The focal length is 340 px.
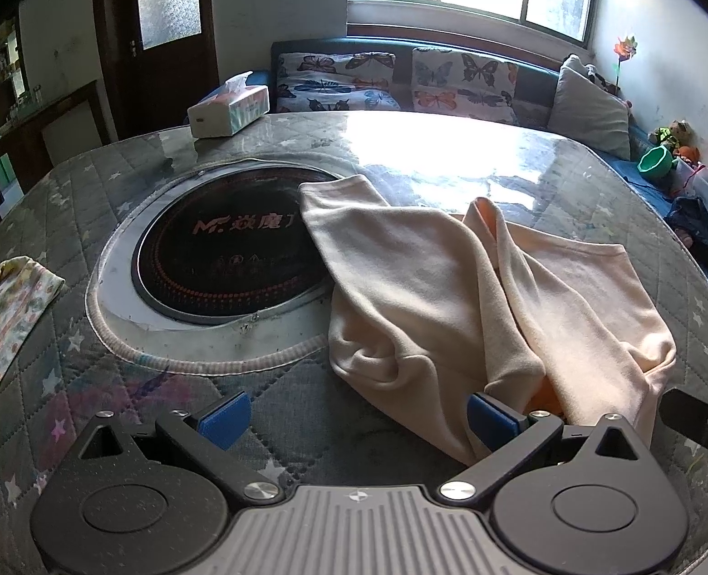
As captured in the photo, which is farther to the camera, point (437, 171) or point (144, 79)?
point (144, 79)

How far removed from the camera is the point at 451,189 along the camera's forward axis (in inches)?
14.02

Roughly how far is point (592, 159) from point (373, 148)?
1.495 feet

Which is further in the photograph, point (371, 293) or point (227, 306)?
point (227, 306)

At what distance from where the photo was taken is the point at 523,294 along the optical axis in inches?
7.56

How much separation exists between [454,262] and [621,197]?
1.433ft

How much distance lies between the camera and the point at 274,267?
0.268m

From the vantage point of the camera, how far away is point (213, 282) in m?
0.256

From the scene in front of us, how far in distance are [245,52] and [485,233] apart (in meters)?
2.115

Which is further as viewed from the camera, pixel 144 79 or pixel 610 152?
pixel 144 79

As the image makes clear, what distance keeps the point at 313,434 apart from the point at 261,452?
31 mm

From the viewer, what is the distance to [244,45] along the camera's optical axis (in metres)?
1.570

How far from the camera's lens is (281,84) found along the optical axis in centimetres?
153.2

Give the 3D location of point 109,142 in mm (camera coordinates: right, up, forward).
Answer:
(-1870, 1151, 1885)

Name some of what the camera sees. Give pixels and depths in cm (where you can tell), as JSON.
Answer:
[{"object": "tissue box", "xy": [228, 109], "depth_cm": 43.2}, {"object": "grey pillow", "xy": [589, 107], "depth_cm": 149.3}, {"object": "floral cloth", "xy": [17, 307]}, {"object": "round cooktop", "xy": [222, 248], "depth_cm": 28.6}, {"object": "pale peach garment", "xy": [471, 302], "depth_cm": 19.3}]

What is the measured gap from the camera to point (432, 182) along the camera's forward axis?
366 mm

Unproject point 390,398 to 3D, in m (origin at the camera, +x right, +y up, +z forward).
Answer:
(0.019, -0.060, 0.174)

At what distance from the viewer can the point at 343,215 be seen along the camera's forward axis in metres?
0.273
